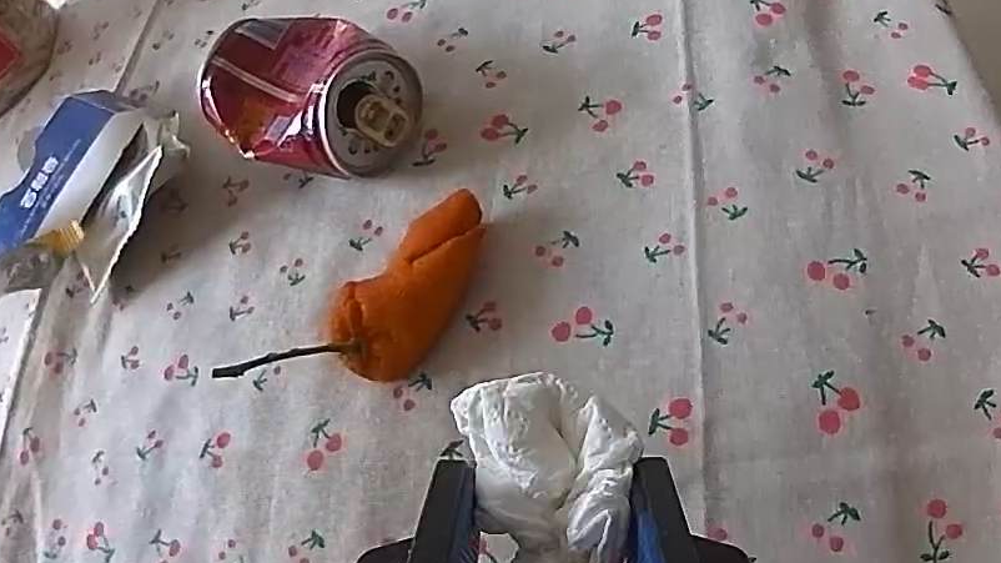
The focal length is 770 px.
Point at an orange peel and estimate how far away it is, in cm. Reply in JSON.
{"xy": [412, 300], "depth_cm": 23.4}
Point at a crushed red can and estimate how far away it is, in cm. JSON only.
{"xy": [303, 95], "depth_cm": 27.4}
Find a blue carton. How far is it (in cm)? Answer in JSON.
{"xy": [55, 172], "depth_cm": 30.2}
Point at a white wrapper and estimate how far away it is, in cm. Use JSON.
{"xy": [136, 204], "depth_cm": 29.3}
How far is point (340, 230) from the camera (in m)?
0.279
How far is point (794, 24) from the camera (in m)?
0.266
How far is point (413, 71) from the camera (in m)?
0.275
